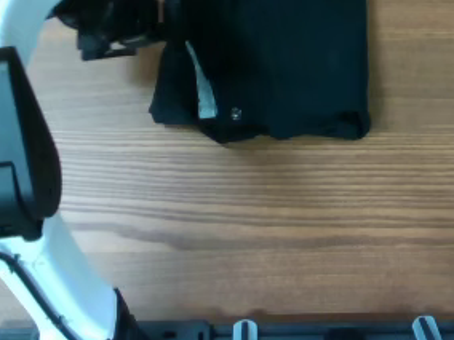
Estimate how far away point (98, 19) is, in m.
0.772
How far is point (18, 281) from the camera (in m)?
0.571
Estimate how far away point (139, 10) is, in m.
0.805
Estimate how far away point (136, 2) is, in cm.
81.0
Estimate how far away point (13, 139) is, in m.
0.483
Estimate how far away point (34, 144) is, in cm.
50.4
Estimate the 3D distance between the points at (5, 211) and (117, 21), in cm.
33.3
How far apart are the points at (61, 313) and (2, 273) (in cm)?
7.7
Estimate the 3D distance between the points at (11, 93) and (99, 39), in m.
0.350
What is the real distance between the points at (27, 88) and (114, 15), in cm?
28.9
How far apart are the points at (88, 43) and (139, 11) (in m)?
0.075
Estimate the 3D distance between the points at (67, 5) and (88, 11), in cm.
2.7
